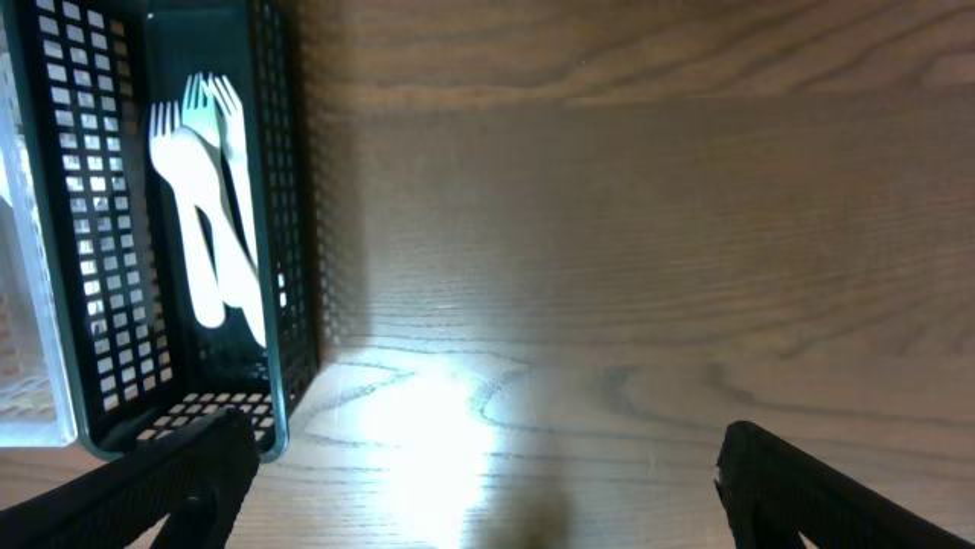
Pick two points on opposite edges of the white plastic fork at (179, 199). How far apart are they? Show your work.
Actual size ≈ 15.5 cm
Endpoints: (158, 106), (208, 326)
Size in pixels = √((208 − 158)² + (326 − 106)²) = 226 px
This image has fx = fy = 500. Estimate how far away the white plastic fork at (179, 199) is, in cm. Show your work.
Distance from the camera = focal length × actual size ÷ size in pixels = 500 × 15.5 ÷ 226 = 34.3 cm
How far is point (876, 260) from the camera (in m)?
0.328
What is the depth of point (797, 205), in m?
0.326
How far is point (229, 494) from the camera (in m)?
0.089
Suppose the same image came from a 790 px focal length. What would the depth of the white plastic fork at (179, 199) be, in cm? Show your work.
Distance from the camera = focal length × actual size ÷ size in pixels = 790 × 15.5 ÷ 226 = 54.2 cm
